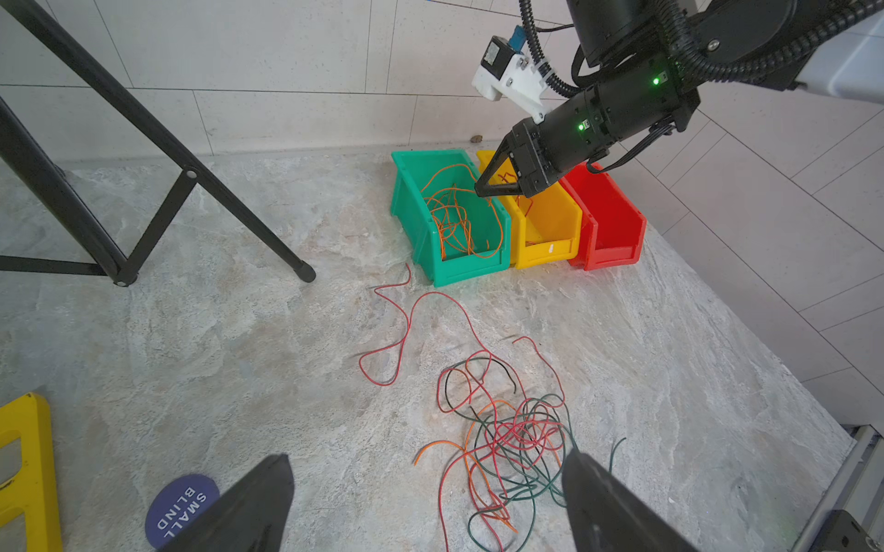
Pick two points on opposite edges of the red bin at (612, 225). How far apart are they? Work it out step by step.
Actual size ≈ 16.2 cm
Edge pixels: (600, 174), (610, 266)
Apparent size = √((610 − 600)² + (266 − 174)²) = 93 px
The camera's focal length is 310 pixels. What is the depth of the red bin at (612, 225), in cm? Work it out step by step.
Distance = focal length × actual size / apparent size = 310 × 16.2 / 93 = 54.0 cm
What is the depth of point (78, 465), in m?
0.236
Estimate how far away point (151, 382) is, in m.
0.276
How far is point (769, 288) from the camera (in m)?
0.546
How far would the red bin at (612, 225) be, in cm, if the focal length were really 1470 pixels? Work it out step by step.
Distance = focal length × actual size / apparent size = 1470 × 16.2 / 93 = 256.1 cm
